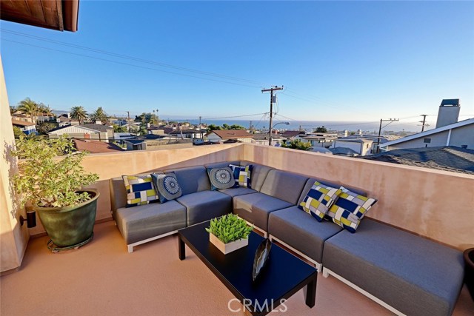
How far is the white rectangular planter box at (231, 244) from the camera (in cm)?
170.9
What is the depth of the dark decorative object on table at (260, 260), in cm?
140.1
